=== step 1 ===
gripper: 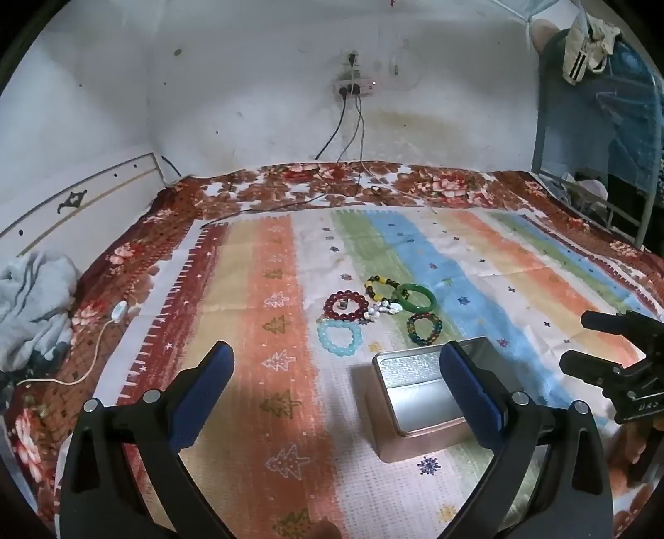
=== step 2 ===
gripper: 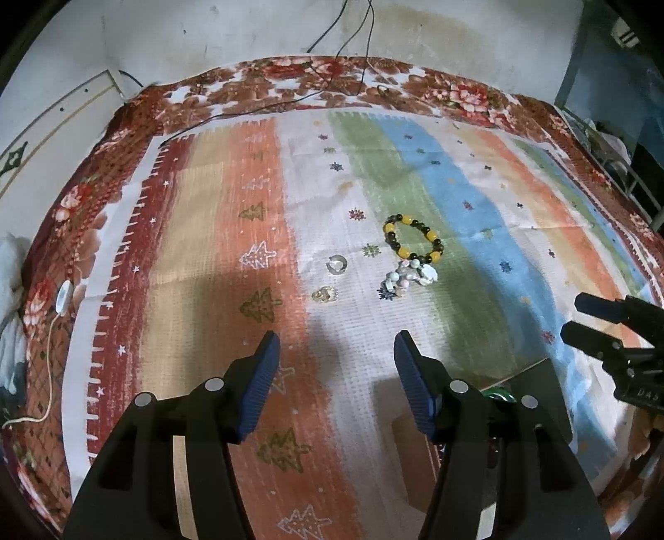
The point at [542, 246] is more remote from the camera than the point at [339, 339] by four inches.
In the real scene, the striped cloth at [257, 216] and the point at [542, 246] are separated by eighteen inches, point to point.
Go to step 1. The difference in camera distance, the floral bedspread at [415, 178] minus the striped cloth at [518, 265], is nineteen inches.
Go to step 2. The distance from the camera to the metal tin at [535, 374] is six inches.
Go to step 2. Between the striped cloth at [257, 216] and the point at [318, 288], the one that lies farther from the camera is the striped cloth at [257, 216].
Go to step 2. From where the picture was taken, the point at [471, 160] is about eighteen inches away.
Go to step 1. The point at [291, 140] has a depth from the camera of forty-one inches.
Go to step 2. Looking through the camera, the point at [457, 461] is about two inches away.
